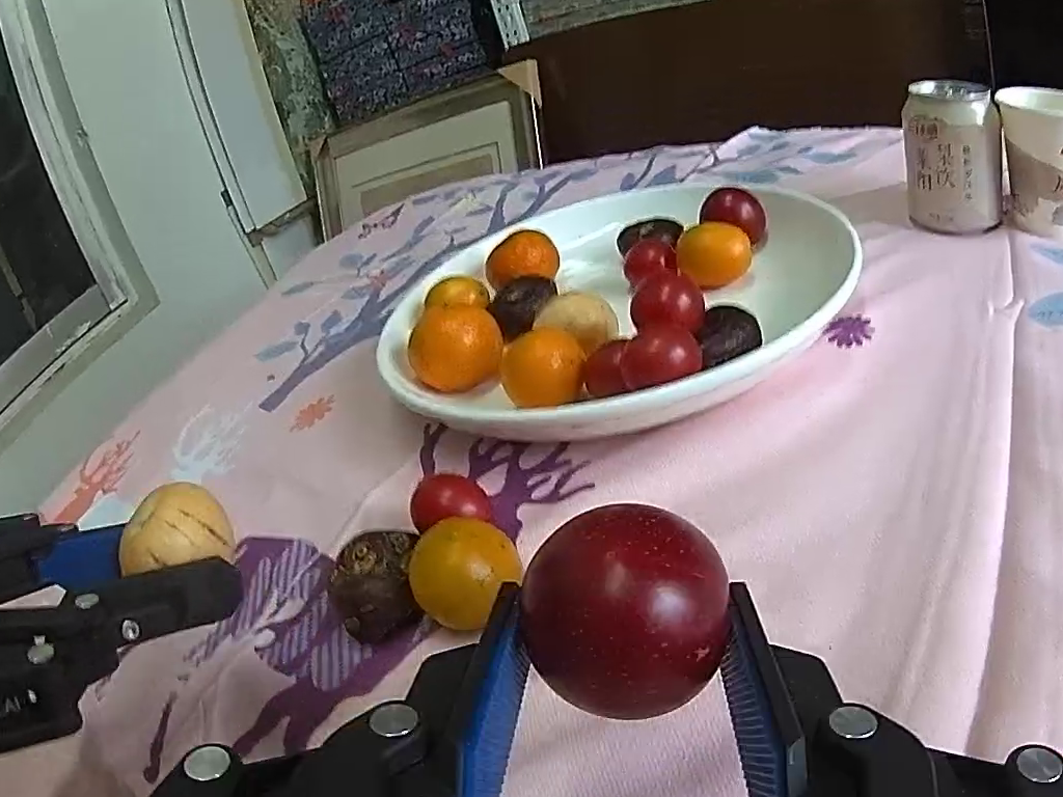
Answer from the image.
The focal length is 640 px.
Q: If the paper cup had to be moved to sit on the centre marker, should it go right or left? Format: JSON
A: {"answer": "left"}
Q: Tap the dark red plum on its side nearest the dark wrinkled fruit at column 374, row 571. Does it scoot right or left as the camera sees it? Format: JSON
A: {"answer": "right"}
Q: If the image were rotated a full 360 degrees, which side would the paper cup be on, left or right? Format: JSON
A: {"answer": "right"}
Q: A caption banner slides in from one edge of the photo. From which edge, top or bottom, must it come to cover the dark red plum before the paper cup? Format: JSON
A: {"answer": "bottom"}
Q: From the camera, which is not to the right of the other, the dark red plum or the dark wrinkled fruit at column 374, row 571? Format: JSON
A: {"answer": "the dark wrinkled fruit"}
